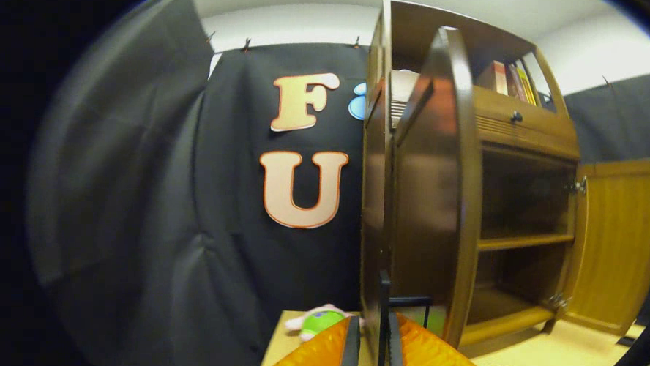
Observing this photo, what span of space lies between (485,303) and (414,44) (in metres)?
1.087

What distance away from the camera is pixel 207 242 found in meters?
0.784

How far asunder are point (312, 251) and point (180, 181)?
571 mm

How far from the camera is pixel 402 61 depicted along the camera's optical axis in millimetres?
795

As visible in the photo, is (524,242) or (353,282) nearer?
(524,242)

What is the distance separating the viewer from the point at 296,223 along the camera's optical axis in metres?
0.837

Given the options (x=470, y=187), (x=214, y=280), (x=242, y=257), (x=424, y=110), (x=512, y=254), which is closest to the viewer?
(x=470, y=187)

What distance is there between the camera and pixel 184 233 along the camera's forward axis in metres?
0.699

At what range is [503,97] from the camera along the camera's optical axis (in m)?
0.379

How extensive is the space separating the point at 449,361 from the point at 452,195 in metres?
0.133

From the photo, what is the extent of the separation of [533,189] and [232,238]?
43.97 inches

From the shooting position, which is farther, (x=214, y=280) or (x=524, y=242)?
(x=214, y=280)

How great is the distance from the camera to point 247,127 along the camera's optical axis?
0.902 metres

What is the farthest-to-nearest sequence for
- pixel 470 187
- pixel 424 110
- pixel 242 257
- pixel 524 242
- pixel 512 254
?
pixel 242 257
pixel 512 254
pixel 524 242
pixel 424 110
pixel 470 187

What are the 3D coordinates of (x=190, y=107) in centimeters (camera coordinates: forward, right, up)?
(77.1, -54.1, 34.3)

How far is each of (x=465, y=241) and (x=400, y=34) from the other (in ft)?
2.822

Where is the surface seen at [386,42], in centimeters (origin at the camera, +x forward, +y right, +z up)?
(42.0, 11.1, 35.7)

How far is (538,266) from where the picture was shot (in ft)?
1.515

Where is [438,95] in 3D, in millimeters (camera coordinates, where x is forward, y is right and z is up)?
(192, 103, 99)

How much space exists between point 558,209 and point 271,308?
114.8 cm

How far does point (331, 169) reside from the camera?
83.6 cm

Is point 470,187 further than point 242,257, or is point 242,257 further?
point 242,257

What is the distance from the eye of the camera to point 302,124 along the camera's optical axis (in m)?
0.870
